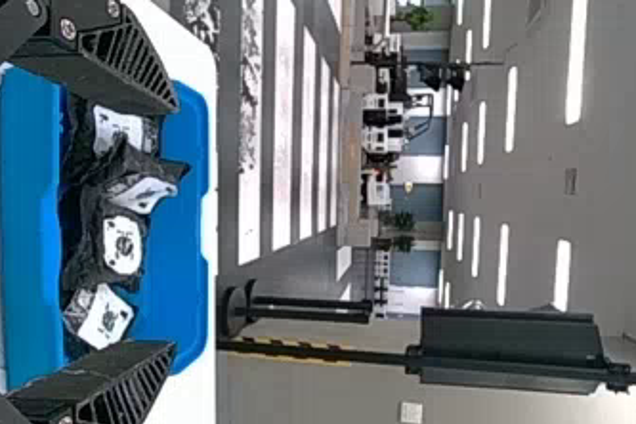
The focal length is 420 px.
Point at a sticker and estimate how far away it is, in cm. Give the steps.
Location: (111, 314)
Endpoints: (93, 345), (117, 297)
Apparent size = √((117 - 93)² + (345 - 297)²) = 54 px
Actual size ≈ 4.9 cm
Depth = focal length · actual size / apparent size = 420 · 4.9 / 54 = 38.1 cm
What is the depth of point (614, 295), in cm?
318.1
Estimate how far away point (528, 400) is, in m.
2.350
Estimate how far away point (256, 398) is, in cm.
264.3
